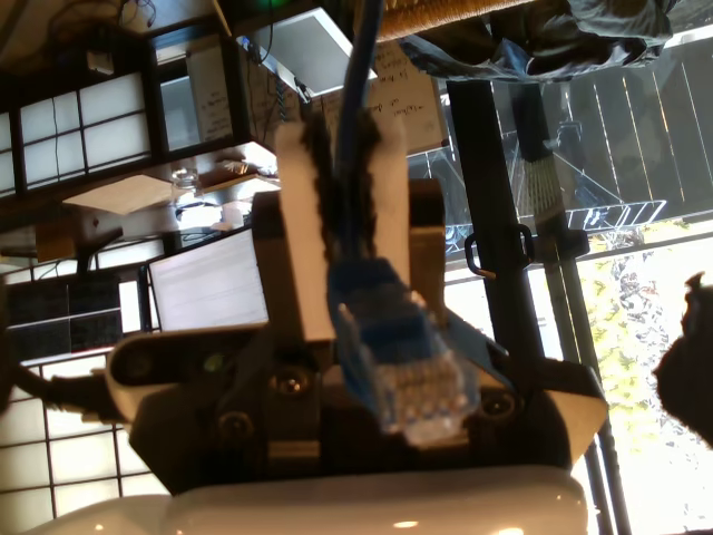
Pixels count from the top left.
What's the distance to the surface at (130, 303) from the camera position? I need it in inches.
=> 87.5 in
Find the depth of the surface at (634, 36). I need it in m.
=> 1.760 m
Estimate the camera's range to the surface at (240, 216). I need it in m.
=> 2.117 m
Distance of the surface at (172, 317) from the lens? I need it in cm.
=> 217.8 cm
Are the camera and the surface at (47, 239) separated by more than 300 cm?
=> no
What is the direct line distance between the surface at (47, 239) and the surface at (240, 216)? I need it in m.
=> 0.612 m
